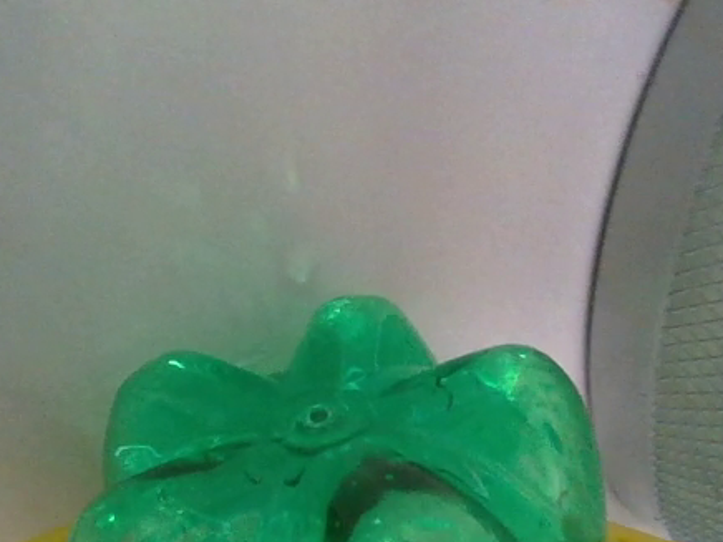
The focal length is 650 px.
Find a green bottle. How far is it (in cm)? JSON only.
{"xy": [363, 529], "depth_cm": 6.2}
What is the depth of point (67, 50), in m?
0.07
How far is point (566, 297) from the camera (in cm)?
13.1
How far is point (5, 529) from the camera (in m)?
0.09
